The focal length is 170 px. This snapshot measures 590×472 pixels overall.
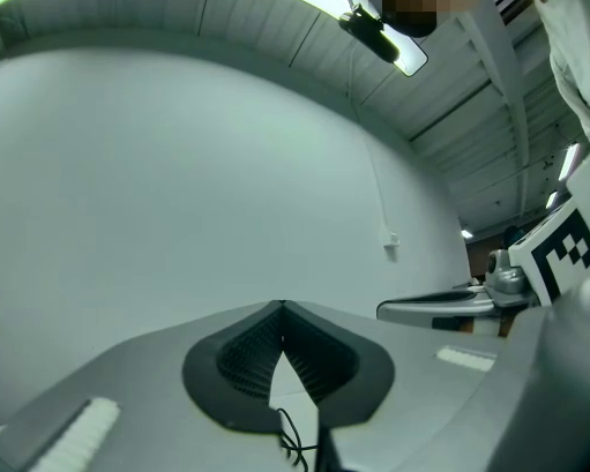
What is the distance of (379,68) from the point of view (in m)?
0.908

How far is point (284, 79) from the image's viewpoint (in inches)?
34.15

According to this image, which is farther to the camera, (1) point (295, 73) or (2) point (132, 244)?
(1) point (295, 73)

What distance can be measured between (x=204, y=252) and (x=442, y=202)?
7.101 feet

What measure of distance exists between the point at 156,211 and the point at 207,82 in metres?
0.701

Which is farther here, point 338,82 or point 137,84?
point 338,82

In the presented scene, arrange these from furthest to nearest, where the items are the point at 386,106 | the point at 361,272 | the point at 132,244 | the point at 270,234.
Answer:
the point at 386,106 → the point at 361,272 → the point at 270,234 → the point at 132,244

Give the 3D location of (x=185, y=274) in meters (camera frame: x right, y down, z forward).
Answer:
(-0.288, 0.108, 0.411)

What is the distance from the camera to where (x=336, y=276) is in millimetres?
643

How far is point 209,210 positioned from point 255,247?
0.181 meters

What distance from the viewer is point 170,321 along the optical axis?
36.5 centimetres

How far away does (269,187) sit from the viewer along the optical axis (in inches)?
23.71

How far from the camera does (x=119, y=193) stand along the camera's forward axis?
1.157ft

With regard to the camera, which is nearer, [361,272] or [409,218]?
[361,272]

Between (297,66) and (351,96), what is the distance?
52.3 cm

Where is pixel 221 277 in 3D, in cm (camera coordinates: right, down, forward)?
(-20.2, 11.9, 45.6)

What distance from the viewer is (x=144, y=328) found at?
32.7 cm

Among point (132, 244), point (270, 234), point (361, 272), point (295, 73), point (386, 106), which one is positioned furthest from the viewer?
point (386, 106)

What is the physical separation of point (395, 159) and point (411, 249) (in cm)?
73.4

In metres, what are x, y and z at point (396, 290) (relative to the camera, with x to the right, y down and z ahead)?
(0.495, 0.273, 0.791)

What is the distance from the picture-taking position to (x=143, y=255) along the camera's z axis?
36.5cm

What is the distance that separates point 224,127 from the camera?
57.2 centimetres

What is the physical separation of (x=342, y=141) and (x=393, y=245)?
0.639 meters
